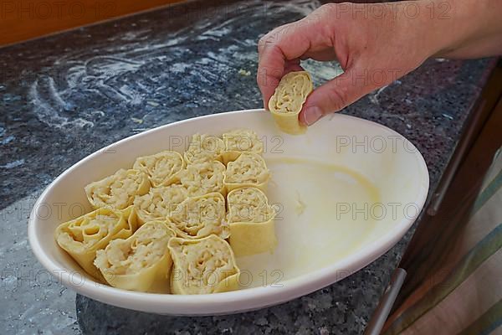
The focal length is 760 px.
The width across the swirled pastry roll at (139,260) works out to 5.8 cm.
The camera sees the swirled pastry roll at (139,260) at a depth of 52.8 cm.
